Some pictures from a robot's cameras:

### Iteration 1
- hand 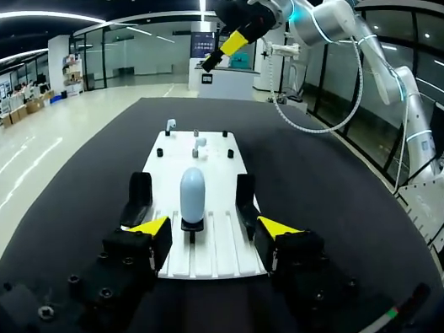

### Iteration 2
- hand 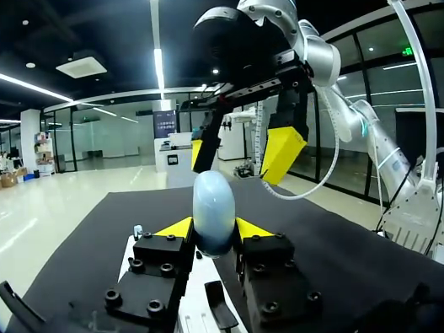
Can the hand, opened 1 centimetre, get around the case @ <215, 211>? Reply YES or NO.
NO
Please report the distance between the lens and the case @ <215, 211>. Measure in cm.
9.4
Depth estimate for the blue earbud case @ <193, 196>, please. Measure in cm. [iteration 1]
14.9
